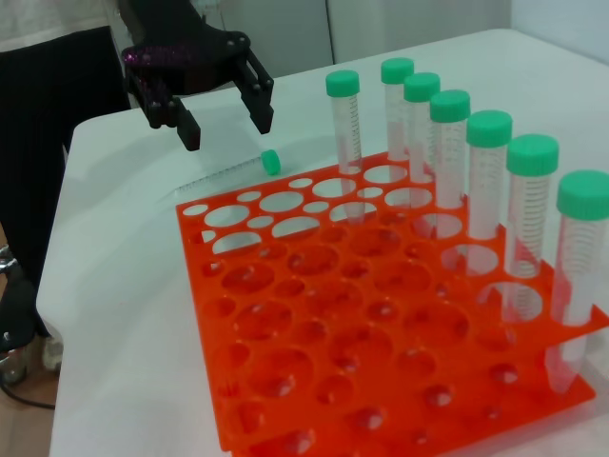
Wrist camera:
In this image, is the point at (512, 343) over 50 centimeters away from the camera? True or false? False.
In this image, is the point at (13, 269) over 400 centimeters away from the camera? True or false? False.
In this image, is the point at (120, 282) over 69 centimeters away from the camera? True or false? False.
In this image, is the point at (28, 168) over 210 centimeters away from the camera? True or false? False.
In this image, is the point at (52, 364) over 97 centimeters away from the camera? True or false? True.
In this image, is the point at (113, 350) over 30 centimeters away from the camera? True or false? True.
